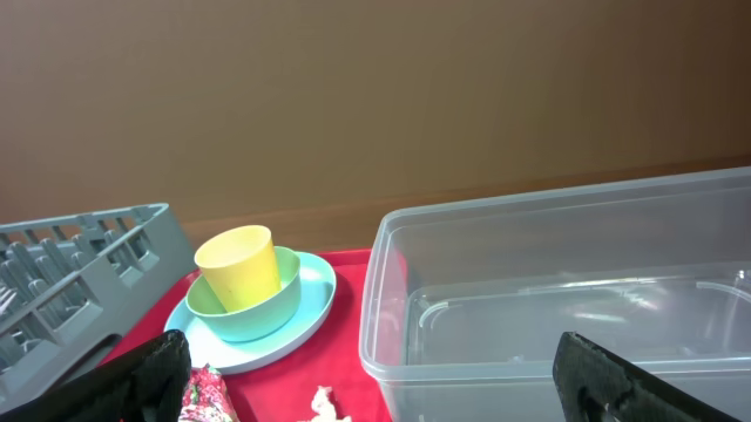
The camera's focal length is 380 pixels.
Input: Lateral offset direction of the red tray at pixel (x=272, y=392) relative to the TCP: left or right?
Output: left
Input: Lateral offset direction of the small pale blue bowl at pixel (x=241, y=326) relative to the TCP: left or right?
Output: left
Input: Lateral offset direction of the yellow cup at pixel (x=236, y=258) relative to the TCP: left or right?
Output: left
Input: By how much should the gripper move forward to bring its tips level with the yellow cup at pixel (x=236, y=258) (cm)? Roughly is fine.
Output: 23 cm
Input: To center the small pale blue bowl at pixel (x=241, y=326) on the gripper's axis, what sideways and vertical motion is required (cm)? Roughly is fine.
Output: left by 12 cm; down by 17 cm
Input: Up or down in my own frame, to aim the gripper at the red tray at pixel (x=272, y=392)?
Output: down
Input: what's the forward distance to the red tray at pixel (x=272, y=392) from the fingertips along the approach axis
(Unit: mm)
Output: 152 mm
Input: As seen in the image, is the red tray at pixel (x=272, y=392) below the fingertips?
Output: yes
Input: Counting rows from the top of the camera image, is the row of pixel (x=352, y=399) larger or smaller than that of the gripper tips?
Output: larger
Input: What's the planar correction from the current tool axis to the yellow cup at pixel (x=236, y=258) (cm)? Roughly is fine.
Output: left by 13 cm; down by 12 cm
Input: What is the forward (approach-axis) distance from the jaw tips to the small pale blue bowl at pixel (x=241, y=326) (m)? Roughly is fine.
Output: 0.20 m
